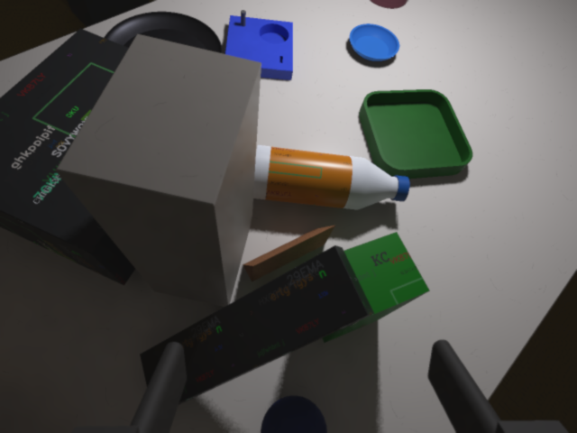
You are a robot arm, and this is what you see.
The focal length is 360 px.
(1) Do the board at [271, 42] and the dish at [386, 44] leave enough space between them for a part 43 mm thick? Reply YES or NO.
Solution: YES
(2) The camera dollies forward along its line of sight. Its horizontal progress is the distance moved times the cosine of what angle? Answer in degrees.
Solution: 63
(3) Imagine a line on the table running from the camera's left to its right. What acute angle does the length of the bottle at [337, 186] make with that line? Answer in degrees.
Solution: 4
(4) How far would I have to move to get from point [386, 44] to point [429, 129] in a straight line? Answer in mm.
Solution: 176
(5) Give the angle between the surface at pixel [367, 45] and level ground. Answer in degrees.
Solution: 0
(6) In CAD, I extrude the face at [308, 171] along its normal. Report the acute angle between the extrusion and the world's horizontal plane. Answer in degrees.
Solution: 69
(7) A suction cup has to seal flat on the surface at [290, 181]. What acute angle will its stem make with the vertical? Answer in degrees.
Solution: 45
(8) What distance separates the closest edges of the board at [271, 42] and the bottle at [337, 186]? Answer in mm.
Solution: 155
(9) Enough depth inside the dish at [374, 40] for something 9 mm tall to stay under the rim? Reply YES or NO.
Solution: YES
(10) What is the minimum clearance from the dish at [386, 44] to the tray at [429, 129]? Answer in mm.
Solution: 72
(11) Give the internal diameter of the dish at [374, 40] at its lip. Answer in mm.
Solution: 74
